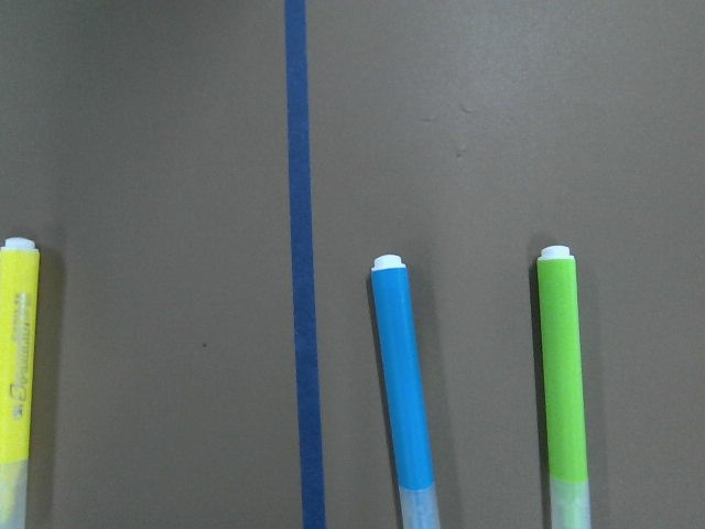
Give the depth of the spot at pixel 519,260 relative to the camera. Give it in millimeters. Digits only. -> 229
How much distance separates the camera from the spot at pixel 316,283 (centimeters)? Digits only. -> 23.2
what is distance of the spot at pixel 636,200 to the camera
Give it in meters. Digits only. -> 0.230
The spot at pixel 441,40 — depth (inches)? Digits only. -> 9.5
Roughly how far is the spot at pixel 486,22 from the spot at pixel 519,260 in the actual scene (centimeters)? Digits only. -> 11.4
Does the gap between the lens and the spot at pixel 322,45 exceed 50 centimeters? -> nope
